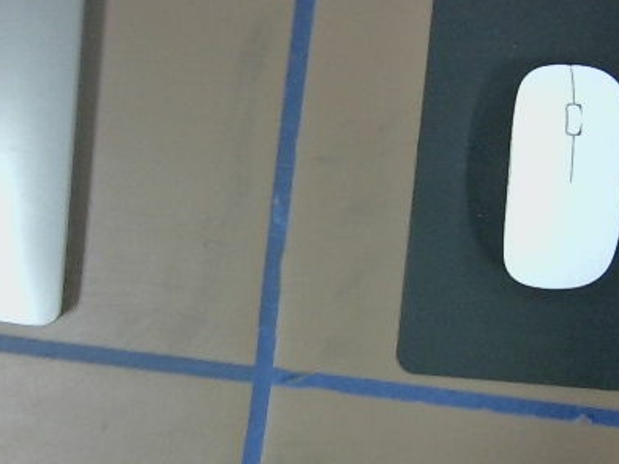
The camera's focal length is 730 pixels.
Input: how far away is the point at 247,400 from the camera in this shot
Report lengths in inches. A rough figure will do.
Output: 16
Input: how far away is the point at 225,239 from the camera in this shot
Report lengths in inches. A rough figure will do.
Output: 15
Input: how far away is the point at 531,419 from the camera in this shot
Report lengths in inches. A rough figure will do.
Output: 16
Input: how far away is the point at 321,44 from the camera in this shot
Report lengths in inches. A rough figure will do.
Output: 15
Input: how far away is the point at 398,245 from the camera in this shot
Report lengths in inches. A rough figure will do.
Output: 15
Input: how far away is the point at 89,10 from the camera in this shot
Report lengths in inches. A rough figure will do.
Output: 15
